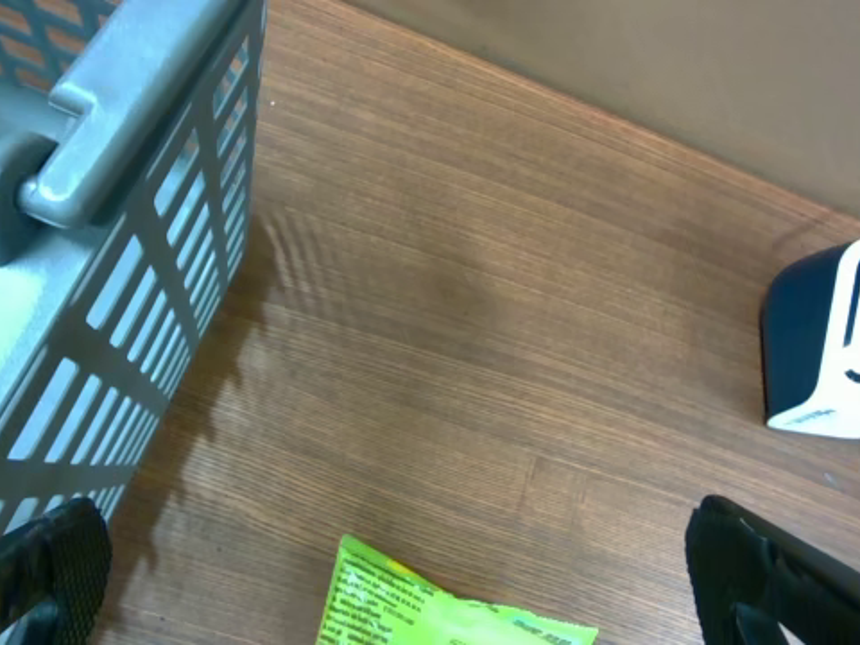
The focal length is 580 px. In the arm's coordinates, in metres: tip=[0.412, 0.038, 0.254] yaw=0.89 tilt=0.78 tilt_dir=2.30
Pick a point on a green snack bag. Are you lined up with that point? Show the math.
Green snack bag: pixel (386, 608)
Spot straight below the gripper: (328, 516)
Error right in the image: about 0.031 m
Error up in the image: about -0.046 m
Image right, in the arm's axes = (cos(yaw), sin(yaw)) = (cos(0.89), sin(0.89)) = (0.629, 0.777)
Image up, in the arm's axes = (-sin(yaw), cos(yaw)) = (-0.777, 0.629)
Move = error right * image right + error up * image up = 0.031 * (0.629, 0.777) + (-0.046) * (-0.777, 0.629) = (0.055, -0.005) m
Goal = tip + move = (0.412, 0.038) + (0.055, -0.005) = (0.467, 0.033) m
Length of the move = sqrt(0.055^2 + (-0.005)^2) = 0.055 m
Lined up (within 0.02 m)? 0.055 >= 0.02, so no
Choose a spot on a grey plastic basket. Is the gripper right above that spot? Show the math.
Grey plastic basket: pixel (38, 214)
Spot straight below the gripper: (328, 516)
Error right in the image: about -0.073 m
Error up in the image: about 0.060 m
Image right, in the arm's axes = (cos(yaw), sin(yaw)) = (cos(0.89), sin(0.89)) = (0.629, 0.777)
Image up, in the arm's axes = (-sin(yaw), cos(yaw)) = (-0.777, 0.629)
Move = error right * image right + error up * image up = -0.073 * (0.629, 0.777) + 0.060 * (-0.777, 0.629) = (-0.093, -0.019) m
Goal = tip + move = (0.412, 0.038) + (-0.093, -0.019) = (0.319, 0.019) m
Length of the move = sqrt((-0.093)^2 + (-0.019)^2) = 0.095 m
Lined up (within 0.02 m)? 0.095 >= 0.02, so no
